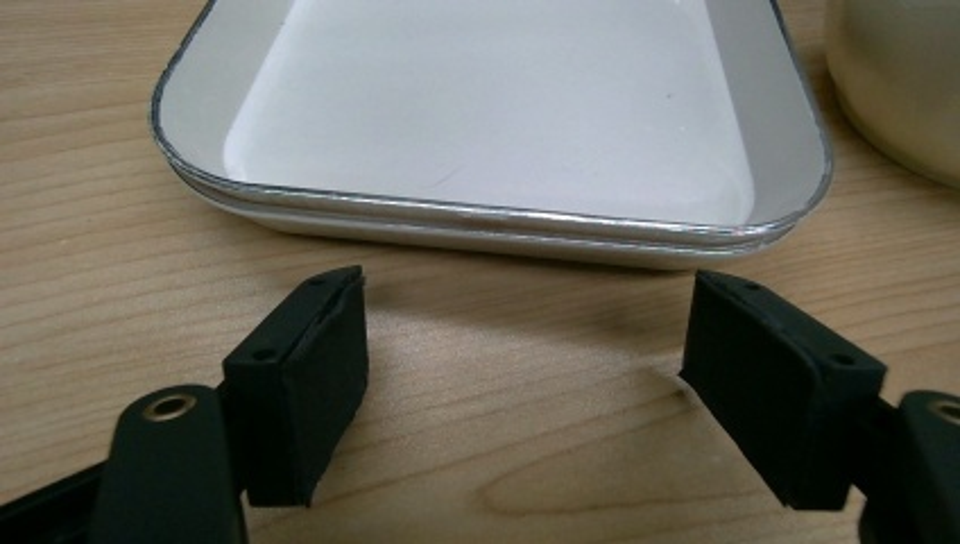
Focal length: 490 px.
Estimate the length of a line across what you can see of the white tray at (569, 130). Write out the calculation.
Physical span: about 14.8 cm
Opposite edges: (155, 133), (823, 133)
Apparent span = 823 - 155 = 668 px
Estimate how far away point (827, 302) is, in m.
0.12
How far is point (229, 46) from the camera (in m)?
0.13
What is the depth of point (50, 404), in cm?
9.9
